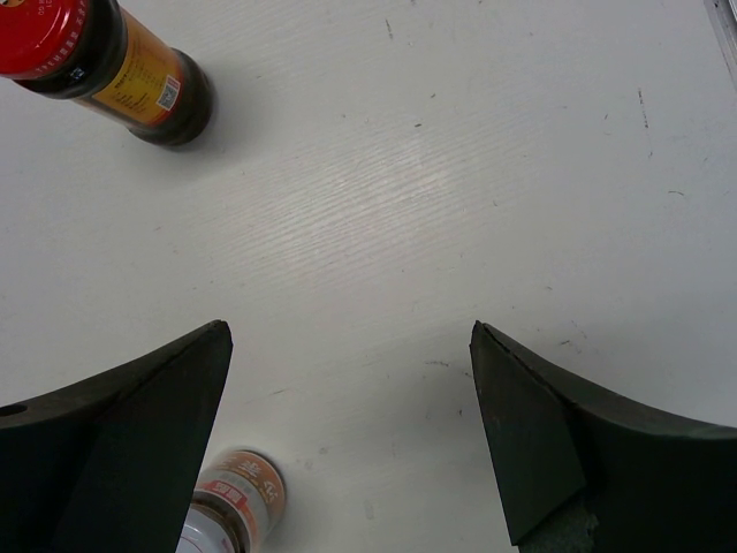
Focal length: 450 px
Which has the larger depth value, the point at [531, 180] or the point at [42, 22]? Use a full sentence.
Of the point at [531, 180] and the point at [42, 22], the one with the larger depth is the point at [531, 180].
What's the distance between the red-capped jar @ [105, 63] and the silver-lidded jar @ [225, 512]? Use a full sentence.
The red-capped jar @ [105, 63] and the silver-lidded jar @ [225, 512] are 24.6 cm apart.
The point at [437, 295] is how far from the camera? Use a full sentence.
Relative to the camera, the point at [437, 295] sits at a depth of 30.5 cm.
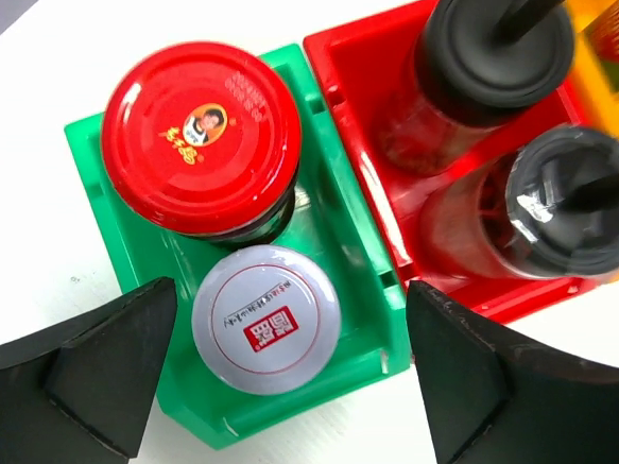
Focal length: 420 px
Which has the larger depth value, the red tray @ [345, 99] or the silver-lidded jar @ [265, 321]? Use a full sentence.
Of the red tray @ [345, 99] and the silver-lidded jar @ [265, 321], the one with the larger depth is the red tray.
What's the distance between the green tray @ [133, 260] and the red-capped jar @ [200, 138]? Use a full sentence.
The green tray @ [133, 260] and the red-capped jar @ [200, 138] are 8.5 cm apart.
The green tray @ [133, 260] is how far from the camera? Use a full sentence.
Relative to the camera, the green tray @ [133, 260] sits at a depth of 19.1 cm.
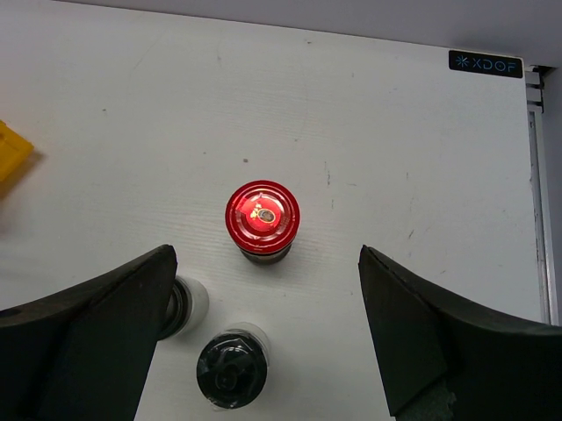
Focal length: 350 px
Which has the larger depth value, the black-capped shaker @ [232, 368] or the point at [36, 252]? Use a full sentence.
Of the black-capped shaker @ [232, 368] and the point at [36, 252], the one with the larger depth is the point at [36, 252].
What's the distance between the red-capped jar @ [262, 217] and the black-capped shaker @ [232, 368]? Use a full sentence.
The red-capped jar @ [262, 217] and the black-capped shaker @ [232, 368] are 13.3 cm apart.
The red-capped jar @ [262, 217] is how far from the camera? Use a full sentence.
Relative to the camera, the red-capped jar @ [262, 217] sits at a depth of 30.1 cm.
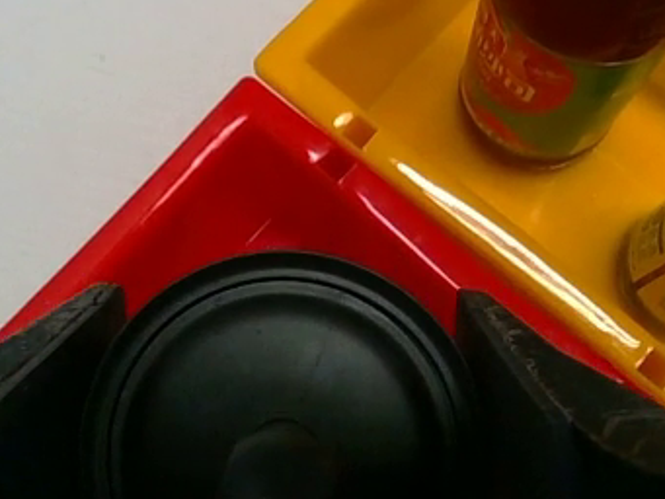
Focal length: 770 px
Which has the larger depth value, the yellow tray @ [371, 36] or the black-capped shaker @ [279, 455]? Use a full sentence.
Of the yellow tray @ [371, 36] and the black-capped shaker @ [279, 455], the one with the larger depth is the yellow tray.
What's the distance between the black-capped shaker @ [279, 455] and the red tray @ [236, 172]? Use a full sentence.
The black-capped shaker @ [279, 455] and the red tray @ [236, 172] are 11.5 cm apart.
The point at [584, 260] is how far from the camera? Use a full sentence.
Relative to the camera, the point at [584, 260] sits at a depth of 25.7 cm.
